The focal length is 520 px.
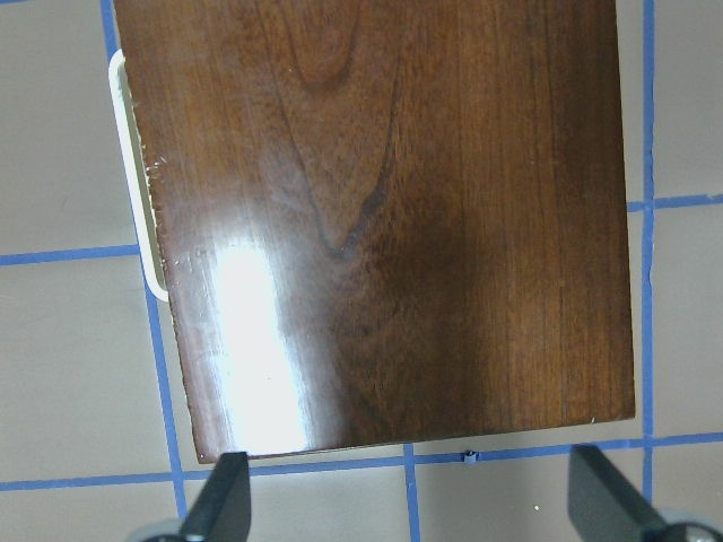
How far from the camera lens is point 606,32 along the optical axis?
26.7 centimetres

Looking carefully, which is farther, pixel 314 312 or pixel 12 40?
pixel 12 40

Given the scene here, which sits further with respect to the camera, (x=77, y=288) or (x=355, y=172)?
(x=77, y=288)

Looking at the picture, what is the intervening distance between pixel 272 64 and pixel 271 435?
0.207 metres

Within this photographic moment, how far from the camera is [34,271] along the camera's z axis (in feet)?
1.687

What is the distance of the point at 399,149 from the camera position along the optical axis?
280 millimetres

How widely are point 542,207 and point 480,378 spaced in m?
0.103

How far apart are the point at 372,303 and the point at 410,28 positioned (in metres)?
0.146

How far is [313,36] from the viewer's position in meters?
0.271

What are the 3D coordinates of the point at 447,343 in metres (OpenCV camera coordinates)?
(0.047, 0.040, 0.298)

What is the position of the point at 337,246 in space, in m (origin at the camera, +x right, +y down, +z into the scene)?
(-0.015, -0.015, 0.289)

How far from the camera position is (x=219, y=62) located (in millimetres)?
274

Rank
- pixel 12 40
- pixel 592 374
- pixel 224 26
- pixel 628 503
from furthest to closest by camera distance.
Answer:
pixel 12 40 > pixel 592 374 > pixel 224 26 > pixel 628 503

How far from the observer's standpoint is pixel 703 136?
0.483 meters

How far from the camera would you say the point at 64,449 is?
54.3cm

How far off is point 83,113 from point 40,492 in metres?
0.395

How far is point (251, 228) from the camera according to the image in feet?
0.944

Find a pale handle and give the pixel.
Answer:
[131, 182]
